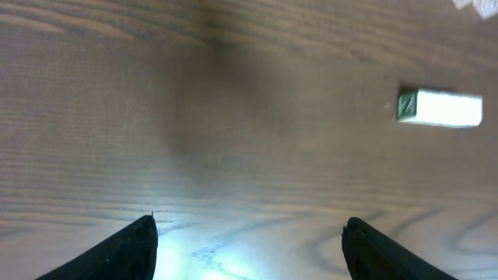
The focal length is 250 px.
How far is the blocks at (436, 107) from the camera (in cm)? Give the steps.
Actual size: about 9.7 cm
Edges: (398, 104), (482, 112)
Apparent size = sqrt((482 - 398)^2 + (112 - 104)^2) = 84 px
Depth = focal length * actual size / apparent size = 250 * 9.7 / 84 = 28.9 cm
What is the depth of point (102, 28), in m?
0.243
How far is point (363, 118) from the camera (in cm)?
29.6
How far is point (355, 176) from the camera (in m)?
0.290
